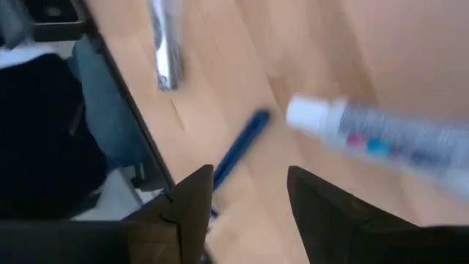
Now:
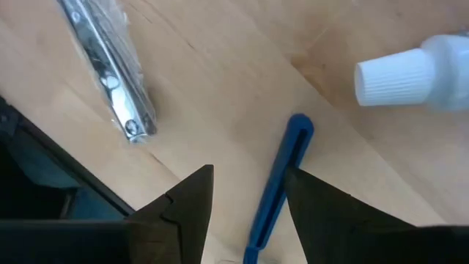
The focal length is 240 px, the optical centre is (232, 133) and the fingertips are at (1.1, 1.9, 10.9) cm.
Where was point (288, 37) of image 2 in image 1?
[268, 60]
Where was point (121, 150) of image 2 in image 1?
[154, 91]
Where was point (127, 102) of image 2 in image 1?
[165, 63]
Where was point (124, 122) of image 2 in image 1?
[159, 75]
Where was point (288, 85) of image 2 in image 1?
[261, 88]
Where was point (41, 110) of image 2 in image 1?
[117, 41]
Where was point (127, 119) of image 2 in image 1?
[161, 74]
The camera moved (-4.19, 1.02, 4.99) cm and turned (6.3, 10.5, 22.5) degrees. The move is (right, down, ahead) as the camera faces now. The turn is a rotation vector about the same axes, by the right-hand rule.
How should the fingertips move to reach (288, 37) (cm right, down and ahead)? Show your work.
In image 1: (268, 60)
Lens distortion: small
Corrected for the turn = (268, 60) rotated by (-6.3, -10.5, -22.5) degrees = (200, 88)
Disparity in x = 200 − 288 = -88 px
Pixels from centre = 200 − 232 = -32 px
Depth = (focal length × move right − pixels from centre × move ahead) / disparity = (240 × (-4.19) − (-32) × 4.99) / (-88) = (-1005.6 − (-159.68)) / (-88) = -845.92 / (-88) = 9.6 cm
Right of the camera = (x − centre x) × depth / focal length = (288 − 232) × 9.6 / 240 = 2.2 cm
Down from the camera = (y − centre y) × depth / focal length = (37 − 133) × 9.6 / 240 = -3.8 cm
Offset = (right, down, depth) − fingertips = (2.2, -3.8, 9.6) − (1.1, 1.9, 10.9) = (1.1, -5.7, -1.3) cm
Between the fingers? no
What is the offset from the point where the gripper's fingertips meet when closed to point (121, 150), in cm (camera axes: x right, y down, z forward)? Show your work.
In image 1: (154, 91)
Lens distortion: small
Corrected for the turn = (154, 91) rotated by (-6.3, -10.5, -22.5) degrees = (97, 159)
Disparity in x = 97 − 121 = -24 px
Pixels from centre = 97 − 232 = -135 px
Depth = (focal length × move right − pixels from centre × move ahead) / disparity = (240 × (-4.19) − (-135) × 4.99) / (-24) = (-1005.6 − (-673.65)) / (-24) = -331.95 / (-24) = 13.8 cm
Right of the camera = (x − centre x) × depth / focal length = (121 − 232) × 13.8 / 240 = -6.4 cm
Down from the camera = (y − centre y) × depth / focal length = (150 − 133) × 13.8 / 240 = 1.0 cm
Offset = (right, down, depth) − fingertips = (-6.4, 1.0, 13.8) − (1.1, 1.9, 10.9) = (-7.5, -0.9, 2.9) cm
Between the fingers? no
